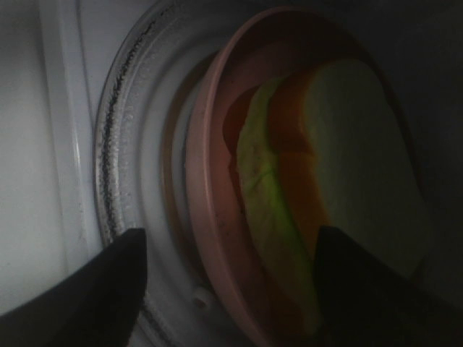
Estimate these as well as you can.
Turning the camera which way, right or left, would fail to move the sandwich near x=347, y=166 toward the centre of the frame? left
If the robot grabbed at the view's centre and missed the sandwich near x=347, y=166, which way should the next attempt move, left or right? right
